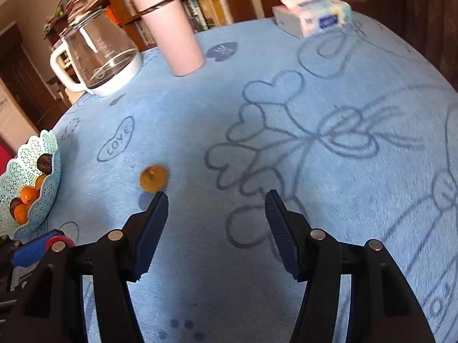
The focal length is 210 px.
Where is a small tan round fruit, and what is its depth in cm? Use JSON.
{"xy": [153, 178], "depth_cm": 17.8}
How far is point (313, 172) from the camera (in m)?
0.149
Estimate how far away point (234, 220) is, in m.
0.147
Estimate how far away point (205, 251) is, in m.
0.136
